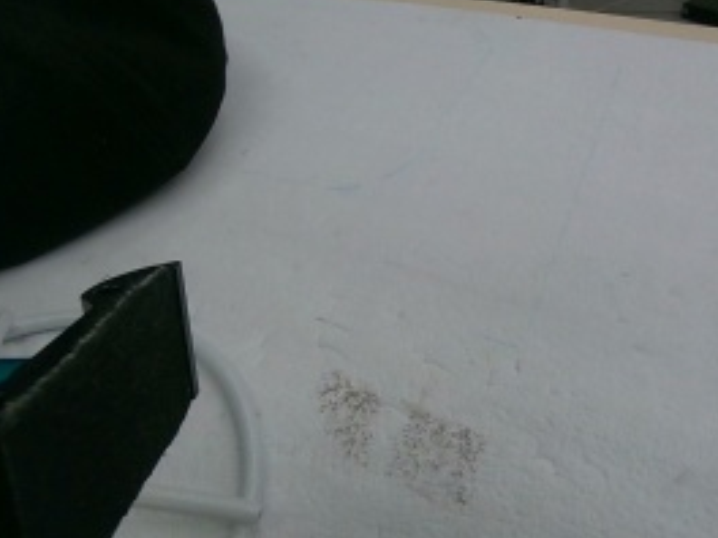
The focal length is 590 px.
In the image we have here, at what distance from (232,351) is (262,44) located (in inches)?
9.18

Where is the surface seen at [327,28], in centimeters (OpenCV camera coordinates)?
(-1.9, -14.8, 36.3)

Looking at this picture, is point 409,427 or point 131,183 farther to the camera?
point 131,183

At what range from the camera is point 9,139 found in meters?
0.209

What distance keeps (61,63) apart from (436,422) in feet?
0.585

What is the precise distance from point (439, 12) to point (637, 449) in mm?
305

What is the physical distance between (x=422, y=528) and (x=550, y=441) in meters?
0.039

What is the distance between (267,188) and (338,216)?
0.120 ft

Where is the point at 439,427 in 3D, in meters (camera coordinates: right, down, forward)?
(0.021, 0.042, 0.155)

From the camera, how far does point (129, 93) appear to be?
22.8cm

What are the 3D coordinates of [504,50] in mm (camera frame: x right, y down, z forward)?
(80, -120, 316)

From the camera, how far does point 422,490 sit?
14.3 centimetres

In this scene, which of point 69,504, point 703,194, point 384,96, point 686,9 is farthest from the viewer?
point 686,9

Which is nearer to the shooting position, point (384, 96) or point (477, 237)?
point (477, 237)

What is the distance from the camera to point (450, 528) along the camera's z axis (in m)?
0.136

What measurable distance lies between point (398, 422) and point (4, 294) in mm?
149

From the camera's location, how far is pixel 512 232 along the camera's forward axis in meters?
0.208

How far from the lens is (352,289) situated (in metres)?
0.197

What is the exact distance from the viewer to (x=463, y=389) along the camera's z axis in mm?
163

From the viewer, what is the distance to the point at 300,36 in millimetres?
357

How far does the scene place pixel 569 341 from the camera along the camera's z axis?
0.170 metres

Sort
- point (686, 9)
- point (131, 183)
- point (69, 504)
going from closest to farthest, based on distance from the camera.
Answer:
1. point (69, 504)
2. point (131, 183)
3. point (686, 9)

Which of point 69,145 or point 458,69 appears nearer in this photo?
point 69,145
